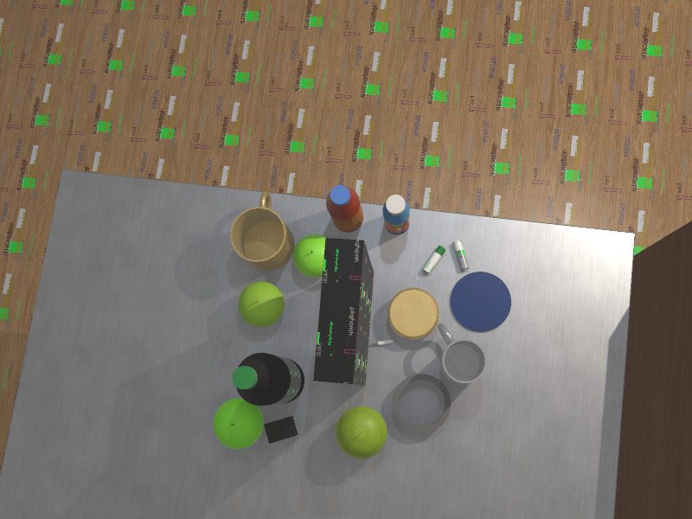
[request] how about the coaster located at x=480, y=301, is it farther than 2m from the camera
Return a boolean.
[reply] False
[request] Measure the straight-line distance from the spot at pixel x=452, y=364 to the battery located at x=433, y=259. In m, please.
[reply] 0.18
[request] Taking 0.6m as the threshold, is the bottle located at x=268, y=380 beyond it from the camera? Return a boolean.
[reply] True
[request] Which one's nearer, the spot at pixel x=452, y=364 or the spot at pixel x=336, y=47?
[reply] spot at pixel x=452, y=364
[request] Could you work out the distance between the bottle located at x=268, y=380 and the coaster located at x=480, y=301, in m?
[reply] 0.41
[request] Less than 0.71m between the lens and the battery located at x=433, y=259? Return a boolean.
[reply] False
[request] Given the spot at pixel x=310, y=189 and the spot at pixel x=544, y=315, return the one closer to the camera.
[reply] spot at pixel x=544, y=315
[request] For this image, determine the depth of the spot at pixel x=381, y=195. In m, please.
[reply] 2.06
